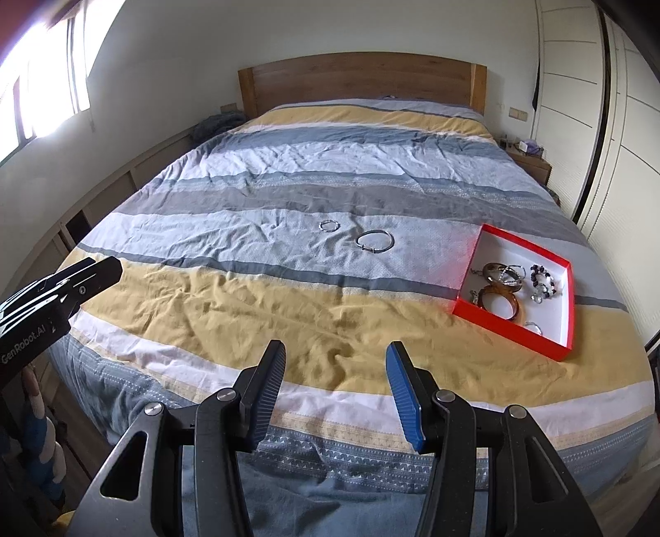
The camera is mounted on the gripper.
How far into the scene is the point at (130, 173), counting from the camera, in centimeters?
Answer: around 118.9 centimeters
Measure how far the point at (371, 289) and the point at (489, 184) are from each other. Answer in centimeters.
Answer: around 59.6 centimeters
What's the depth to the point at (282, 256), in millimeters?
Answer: around 450 millimeters
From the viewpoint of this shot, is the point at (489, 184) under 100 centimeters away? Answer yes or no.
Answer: yes
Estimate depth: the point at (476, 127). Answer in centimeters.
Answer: around 112.7 centimeters
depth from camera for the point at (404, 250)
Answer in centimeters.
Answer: around 43.9 centimeters
